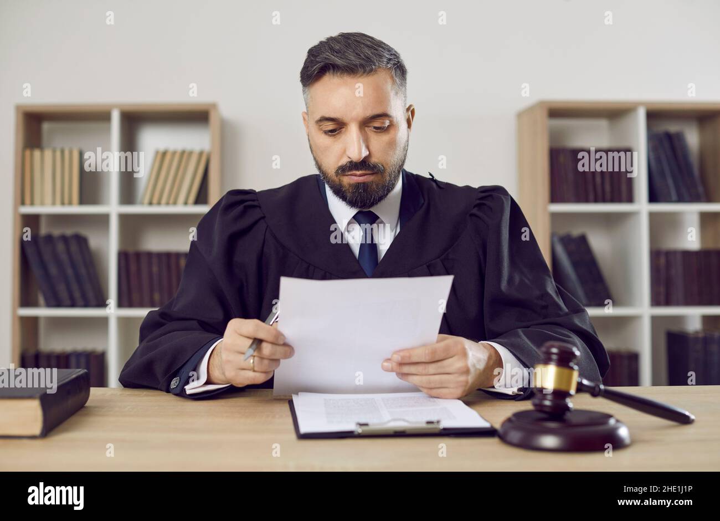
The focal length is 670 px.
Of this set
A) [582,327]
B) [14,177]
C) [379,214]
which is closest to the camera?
[582,327]

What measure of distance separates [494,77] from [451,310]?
2418 mm

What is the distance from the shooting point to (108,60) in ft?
12.7

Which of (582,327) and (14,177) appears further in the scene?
(14,177)

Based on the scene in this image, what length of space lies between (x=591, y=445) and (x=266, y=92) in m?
3.29

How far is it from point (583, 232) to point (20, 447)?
11.3 feet

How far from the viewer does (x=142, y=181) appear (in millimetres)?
3773

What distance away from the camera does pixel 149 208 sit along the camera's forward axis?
351cm

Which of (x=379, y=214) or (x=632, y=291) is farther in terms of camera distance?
(x=632, y=291)

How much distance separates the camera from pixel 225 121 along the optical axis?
12.7ft

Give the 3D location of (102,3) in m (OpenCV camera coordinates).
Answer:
(-1.50, -1.50, 3.88)

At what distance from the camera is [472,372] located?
1300 mm

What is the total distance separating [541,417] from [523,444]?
2.8 inches

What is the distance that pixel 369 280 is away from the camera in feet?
3.83

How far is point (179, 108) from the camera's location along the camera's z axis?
3.52 meters

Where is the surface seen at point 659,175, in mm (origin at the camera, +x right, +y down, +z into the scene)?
(1638, -461, 3641)

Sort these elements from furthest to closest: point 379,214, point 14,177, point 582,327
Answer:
point 14,177 > point 379,214 > point 582,327

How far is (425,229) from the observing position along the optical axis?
6.41 ft

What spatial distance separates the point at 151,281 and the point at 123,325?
1.20 ft

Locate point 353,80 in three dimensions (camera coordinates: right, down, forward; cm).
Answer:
(-2, -52, 192)

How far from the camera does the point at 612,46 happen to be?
4.01 meters

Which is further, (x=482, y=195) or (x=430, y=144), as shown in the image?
(x=430, y=144)

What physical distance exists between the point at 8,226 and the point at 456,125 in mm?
2671
